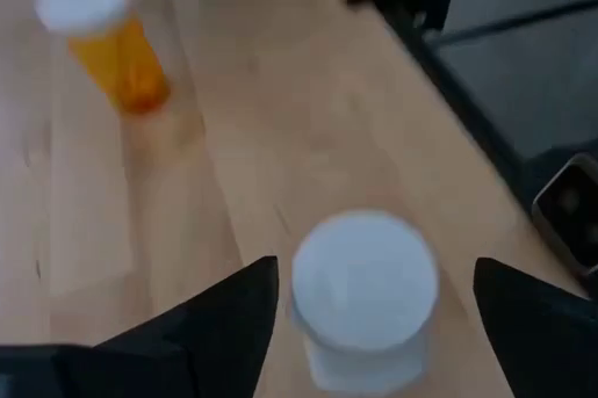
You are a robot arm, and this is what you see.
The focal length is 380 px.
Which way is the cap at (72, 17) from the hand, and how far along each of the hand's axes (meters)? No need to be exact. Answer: 0.16 left, then 0.08 up, then 0.12 forward
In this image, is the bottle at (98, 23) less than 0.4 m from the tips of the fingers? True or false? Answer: true
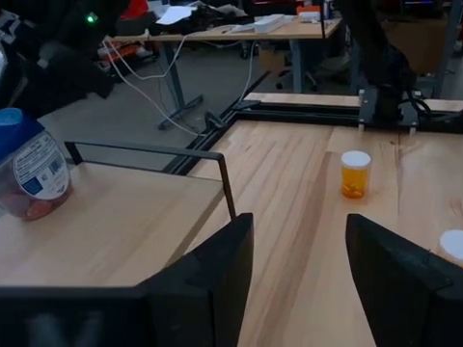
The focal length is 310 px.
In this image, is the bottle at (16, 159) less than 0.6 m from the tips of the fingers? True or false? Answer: true
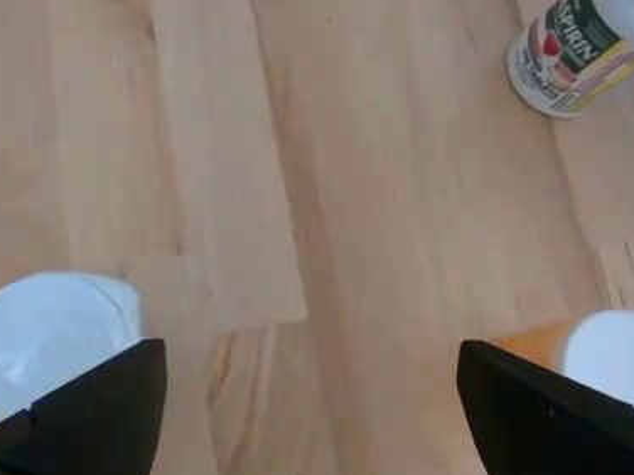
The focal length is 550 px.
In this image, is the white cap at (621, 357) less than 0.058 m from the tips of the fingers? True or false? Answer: false
